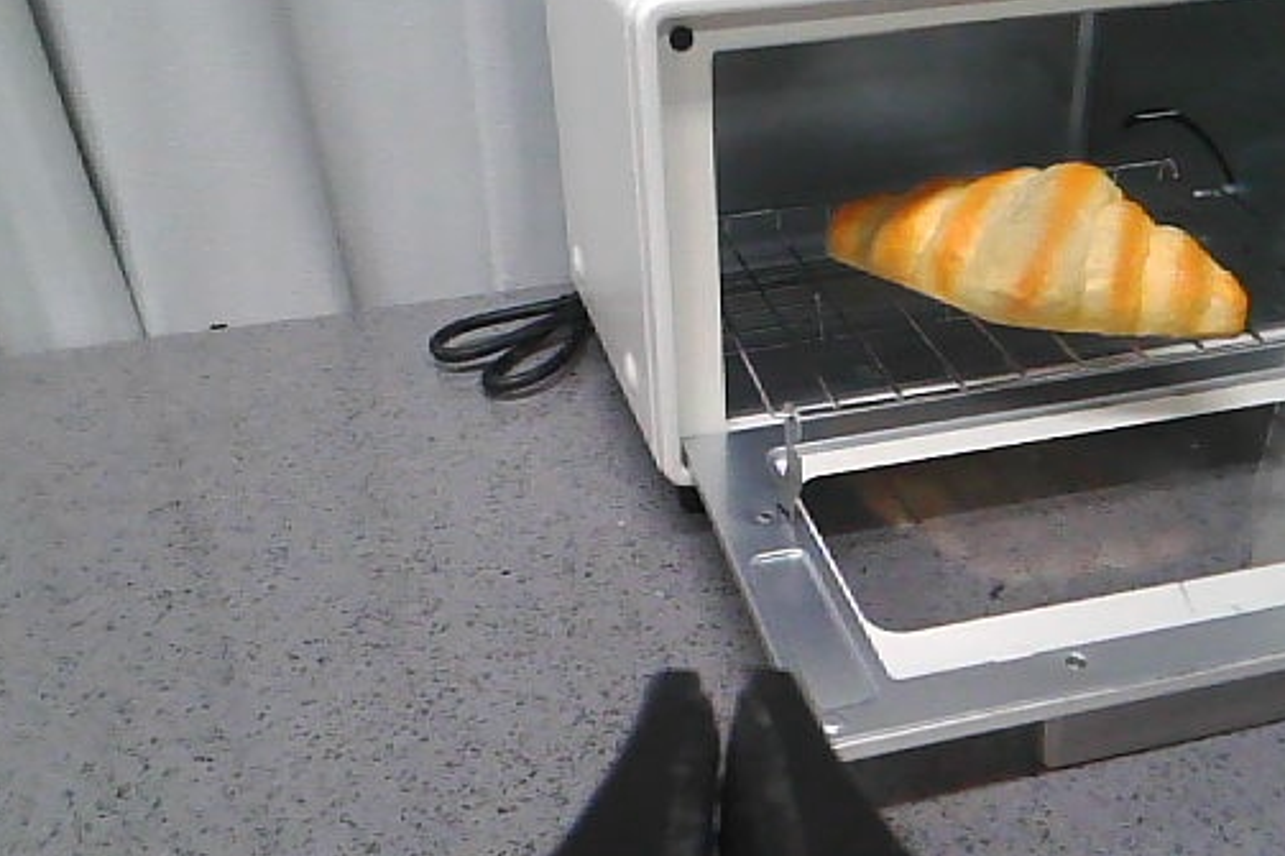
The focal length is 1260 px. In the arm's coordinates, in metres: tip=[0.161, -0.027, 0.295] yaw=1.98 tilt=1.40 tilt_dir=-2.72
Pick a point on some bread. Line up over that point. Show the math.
Bread: at (1023, 249)
Spot straight below the gripper: below the picture
Gap right in the picture ≈ 0.106 m
Gap up in the picture ≈ 0.322 m
Picture right, in the arm's axes = (cos(yaw), sin(yaw)) = (cos(1.98), sin(1.98)) = (-0.398, 0.917)
Picture up, in the arm's axes = (-sin(yaw), cos(yaw)) = (-0.917, -0.398)
Move = gap right × picture right + gap up × picture up = 0.106 × (-0.398, 0.917) + 0.322 × (-0.917, -0.398) = (-0.337, -0.031) m
New position = tip + move = (0.161, -0.027) + (-0.337, -0.031) = (-0.176, -0.058) m
Distance to move = √((-0.337)² + (-0.031)²) = 0.338 m
Lined up before moving (within 0.02 m)? 0.338 ≥ 0.02, so no
